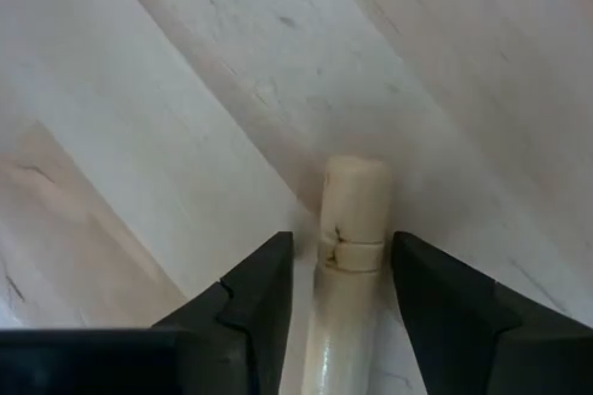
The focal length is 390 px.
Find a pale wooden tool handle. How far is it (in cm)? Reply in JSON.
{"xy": [356, 195], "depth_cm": 9.6}
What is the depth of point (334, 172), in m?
0.098
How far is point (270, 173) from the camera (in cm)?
10.5
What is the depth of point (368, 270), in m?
0.098
